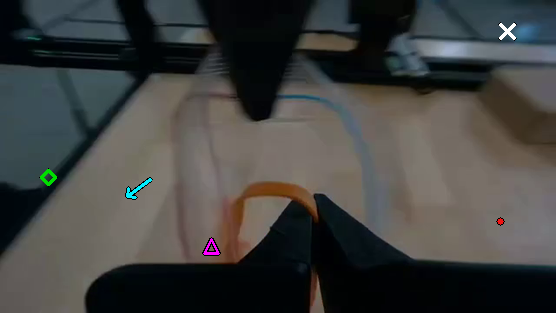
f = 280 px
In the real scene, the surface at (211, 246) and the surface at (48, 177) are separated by 212 mm, point to point.
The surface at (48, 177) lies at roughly 311 mm from the camera.
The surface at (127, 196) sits 295 mm from the camera.
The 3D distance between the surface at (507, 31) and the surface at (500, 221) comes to 3170 mm.
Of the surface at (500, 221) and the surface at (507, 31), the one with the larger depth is the surface at (507, 31).
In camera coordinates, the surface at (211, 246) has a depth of 257 mm.
